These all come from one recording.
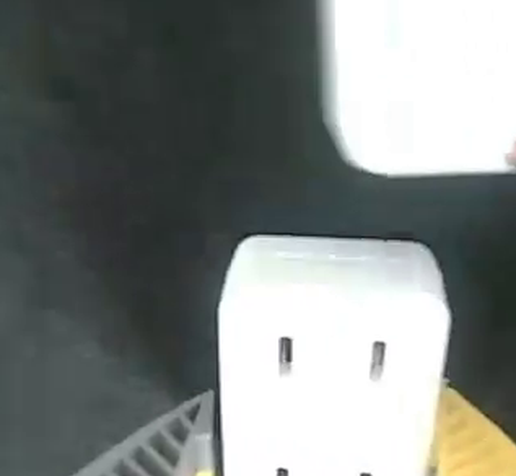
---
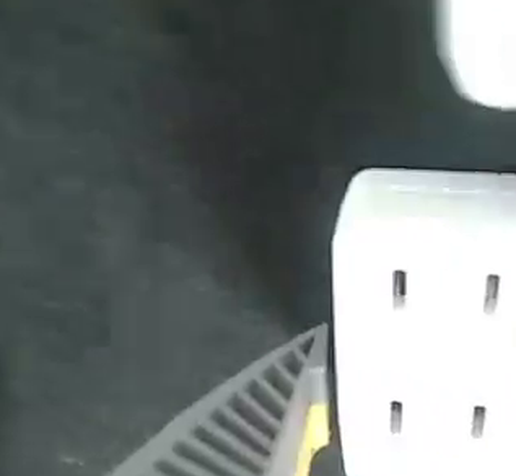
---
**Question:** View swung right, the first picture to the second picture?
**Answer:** No.

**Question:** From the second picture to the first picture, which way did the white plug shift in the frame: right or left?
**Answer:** Left.

